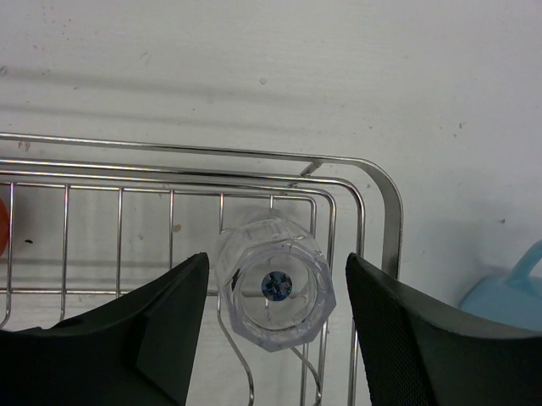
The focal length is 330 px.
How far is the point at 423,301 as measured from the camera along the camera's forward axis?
0.09m

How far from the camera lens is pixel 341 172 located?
0.771ft

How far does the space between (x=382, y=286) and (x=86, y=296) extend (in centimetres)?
20.1

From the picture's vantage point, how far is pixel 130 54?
0.686 ft

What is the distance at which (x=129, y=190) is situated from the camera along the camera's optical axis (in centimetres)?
21.6

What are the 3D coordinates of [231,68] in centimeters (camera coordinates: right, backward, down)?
(-3.0, -21.9, -9.3)

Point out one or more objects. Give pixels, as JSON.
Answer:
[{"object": "clear glass", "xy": [275, 293]}]

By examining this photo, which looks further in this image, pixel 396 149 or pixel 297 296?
pixel 396 149

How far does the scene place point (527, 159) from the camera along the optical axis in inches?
10.08

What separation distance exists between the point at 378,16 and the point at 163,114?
0.536 feet

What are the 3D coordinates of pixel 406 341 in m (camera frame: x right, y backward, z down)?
(0.027, -0.069, 0.028)

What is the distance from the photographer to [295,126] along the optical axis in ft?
0.75

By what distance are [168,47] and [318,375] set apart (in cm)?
25.0

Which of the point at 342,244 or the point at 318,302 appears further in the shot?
the point at 342,244

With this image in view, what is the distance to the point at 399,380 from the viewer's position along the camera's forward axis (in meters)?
0.07

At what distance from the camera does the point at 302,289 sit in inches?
5.45

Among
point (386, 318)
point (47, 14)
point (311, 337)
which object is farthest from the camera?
point (47, 14)

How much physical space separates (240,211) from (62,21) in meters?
0.16
